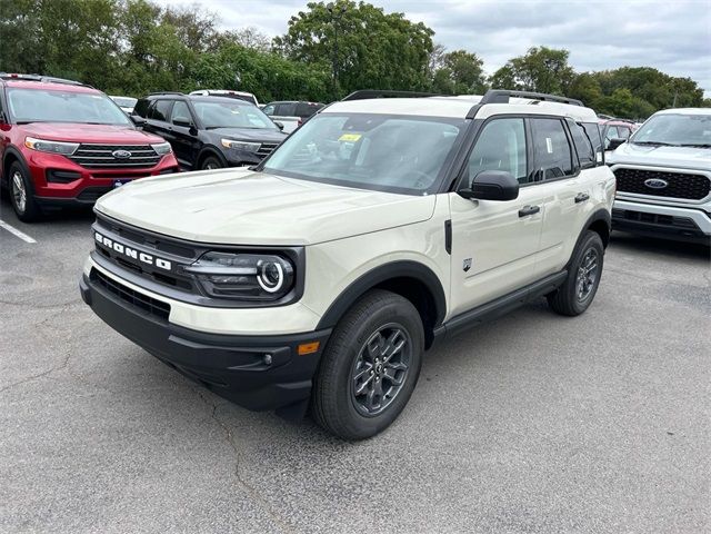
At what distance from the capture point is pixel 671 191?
7438 millimetres

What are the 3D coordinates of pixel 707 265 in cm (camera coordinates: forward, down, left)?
(745, -2, -461)

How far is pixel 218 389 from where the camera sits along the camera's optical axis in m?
2.67

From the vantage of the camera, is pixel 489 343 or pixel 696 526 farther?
pixel 489 343

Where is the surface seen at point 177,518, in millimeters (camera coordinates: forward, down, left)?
(2459, 1088, 771)

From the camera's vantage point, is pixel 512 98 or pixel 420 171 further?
pixel 512 98

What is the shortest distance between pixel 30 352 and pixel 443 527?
9.98 feet

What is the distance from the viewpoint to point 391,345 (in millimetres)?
3117

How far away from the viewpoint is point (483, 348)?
4430 mm

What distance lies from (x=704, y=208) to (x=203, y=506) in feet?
23.1

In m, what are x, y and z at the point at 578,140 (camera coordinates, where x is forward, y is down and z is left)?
(4.91, -1.09, -1.92)

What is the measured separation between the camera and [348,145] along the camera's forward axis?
3.86 meters

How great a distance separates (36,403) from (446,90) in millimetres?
68598

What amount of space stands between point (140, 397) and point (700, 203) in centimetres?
694

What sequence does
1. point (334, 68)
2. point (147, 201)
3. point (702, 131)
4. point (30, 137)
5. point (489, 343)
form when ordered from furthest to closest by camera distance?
1. point (334, 68)
2. point (702, 131)
3. point (30, 137)
4. point (489, 343)
5. point (147, 201)

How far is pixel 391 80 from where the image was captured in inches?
1924

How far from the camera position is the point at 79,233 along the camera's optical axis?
708cm

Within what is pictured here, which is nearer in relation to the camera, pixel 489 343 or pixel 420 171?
pixel 420 171

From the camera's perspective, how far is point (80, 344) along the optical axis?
4.08 metres

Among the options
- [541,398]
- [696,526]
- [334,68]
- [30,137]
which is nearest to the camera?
[696,526]

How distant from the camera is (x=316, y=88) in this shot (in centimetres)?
3906

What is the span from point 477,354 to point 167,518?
2.58 m

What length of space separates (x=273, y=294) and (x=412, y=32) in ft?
182
